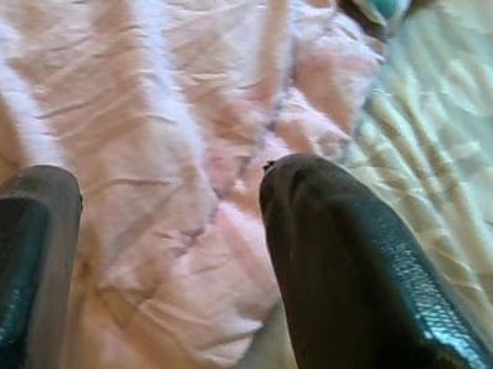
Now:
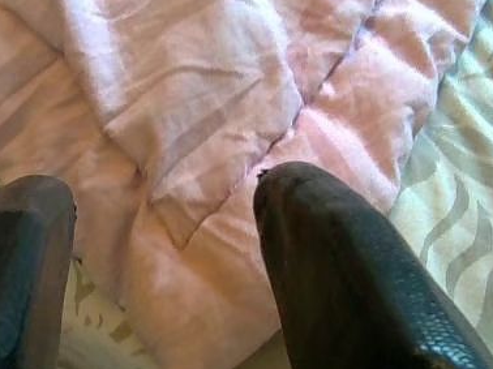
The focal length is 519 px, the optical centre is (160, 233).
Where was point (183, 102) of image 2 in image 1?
[119, 209]
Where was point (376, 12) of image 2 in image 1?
[276, 117]
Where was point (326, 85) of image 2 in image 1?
[238, 181]
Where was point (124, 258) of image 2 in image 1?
[76, 335]
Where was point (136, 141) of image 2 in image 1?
[82, 240]
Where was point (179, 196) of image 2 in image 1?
[119, 284]
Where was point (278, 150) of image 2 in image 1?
[199, 243]
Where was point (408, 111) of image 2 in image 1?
hidden
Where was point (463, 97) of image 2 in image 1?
hidden
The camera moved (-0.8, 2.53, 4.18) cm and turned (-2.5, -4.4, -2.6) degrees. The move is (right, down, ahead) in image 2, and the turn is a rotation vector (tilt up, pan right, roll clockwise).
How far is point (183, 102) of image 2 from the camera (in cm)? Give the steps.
Match in image 1: (119, 209)
Lens distortion: small
Without the rotation = (119, 209) rotated by (2.5, 4.4, 2.6) degrees = (161, 185)
Parallax in y = 185 − 102 = 83 px
Pixels from centre = 185 − 233 = -48 px
Depth = (focal length × move down − pixels from centre × move ahead) ÷ parallax = (519 × 2.53 − (-48) × 4.18) ÷ 83 = (1313.07 − (-200.64)) ÷ 83 = 1513.71 ÷ 83 = 18.2 cm
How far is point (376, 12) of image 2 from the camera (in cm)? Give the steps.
Match in image 1: (276, 117)
Lens distortion: small
Without the rotation = (276, 117) rotated by (2.5, 4.4, 2.6) degrees = (326, 97)
Parallax in y = 97 − 12 = 85 px
Pixels from centre = 97 − 233 = -136 px
Depth = (focal length × move down − pixels from centre × move ahead) ÷ parallax = (519 × 2.53 − (-136) × 4.18) ÷ 85 = (1313.07 − (-568.48)) ÷ 85 = 1881.55 ÷ 85 = 22.1 cm
